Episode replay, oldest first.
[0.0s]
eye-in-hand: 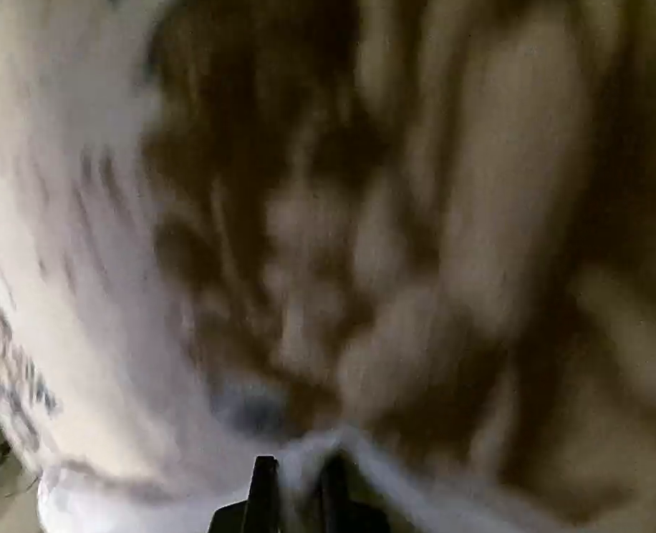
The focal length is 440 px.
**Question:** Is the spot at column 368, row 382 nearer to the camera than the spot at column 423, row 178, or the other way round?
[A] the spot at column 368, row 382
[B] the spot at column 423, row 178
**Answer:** B

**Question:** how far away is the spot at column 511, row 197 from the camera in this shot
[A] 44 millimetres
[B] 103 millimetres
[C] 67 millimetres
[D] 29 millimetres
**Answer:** C

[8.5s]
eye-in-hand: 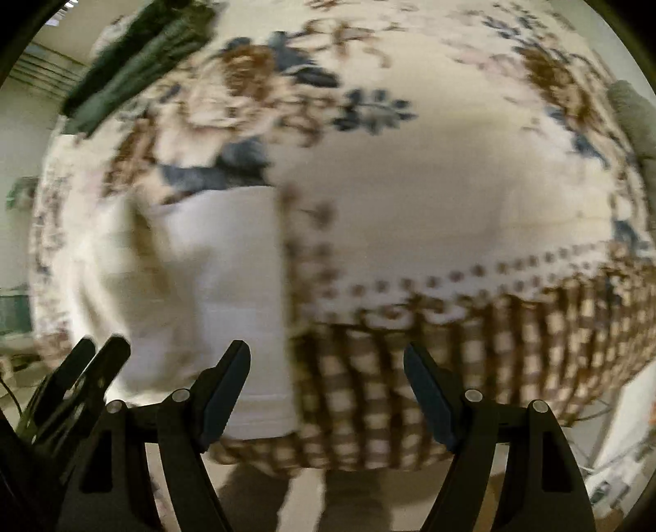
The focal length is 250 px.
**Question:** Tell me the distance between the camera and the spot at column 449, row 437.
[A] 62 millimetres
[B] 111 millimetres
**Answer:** A

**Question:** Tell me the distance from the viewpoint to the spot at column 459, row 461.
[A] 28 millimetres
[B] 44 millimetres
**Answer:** B

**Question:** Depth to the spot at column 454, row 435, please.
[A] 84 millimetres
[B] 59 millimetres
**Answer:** B

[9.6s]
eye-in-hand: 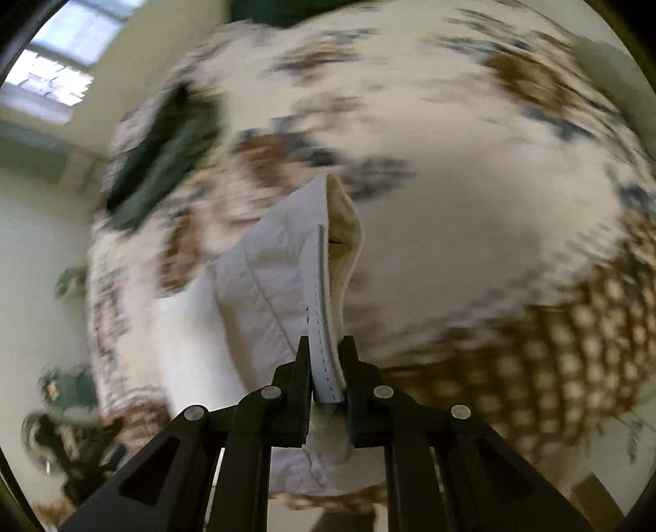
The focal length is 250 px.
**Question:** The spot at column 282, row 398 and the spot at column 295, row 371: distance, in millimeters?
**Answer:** 14 millimetres

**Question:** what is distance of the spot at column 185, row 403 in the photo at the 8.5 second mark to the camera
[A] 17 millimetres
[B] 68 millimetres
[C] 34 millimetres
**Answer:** B

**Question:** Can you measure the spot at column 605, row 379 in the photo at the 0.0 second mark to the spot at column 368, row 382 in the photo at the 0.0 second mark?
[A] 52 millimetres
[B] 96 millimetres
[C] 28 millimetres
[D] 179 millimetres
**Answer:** A

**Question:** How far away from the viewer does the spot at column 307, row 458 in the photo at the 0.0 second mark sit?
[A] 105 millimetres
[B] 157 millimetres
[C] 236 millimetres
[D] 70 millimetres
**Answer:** A

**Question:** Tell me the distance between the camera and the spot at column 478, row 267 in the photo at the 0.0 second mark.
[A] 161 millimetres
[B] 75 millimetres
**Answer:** B

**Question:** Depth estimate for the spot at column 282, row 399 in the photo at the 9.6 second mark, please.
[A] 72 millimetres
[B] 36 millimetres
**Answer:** A

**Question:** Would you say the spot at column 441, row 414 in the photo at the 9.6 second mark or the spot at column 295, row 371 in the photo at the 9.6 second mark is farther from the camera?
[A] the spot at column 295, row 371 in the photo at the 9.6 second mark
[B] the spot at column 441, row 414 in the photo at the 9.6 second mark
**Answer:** A

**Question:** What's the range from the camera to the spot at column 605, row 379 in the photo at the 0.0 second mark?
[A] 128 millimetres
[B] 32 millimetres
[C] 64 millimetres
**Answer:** C

